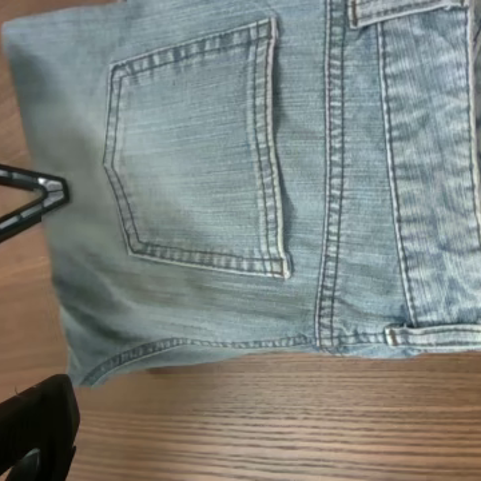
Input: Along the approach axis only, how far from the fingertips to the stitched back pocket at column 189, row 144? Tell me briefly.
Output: Estimated 17.6 cm.
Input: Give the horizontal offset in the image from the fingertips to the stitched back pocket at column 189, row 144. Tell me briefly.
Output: 6.1 cm left, more or less.
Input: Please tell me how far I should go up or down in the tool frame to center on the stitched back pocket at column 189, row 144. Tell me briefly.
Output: Should be 1.7 cm up.
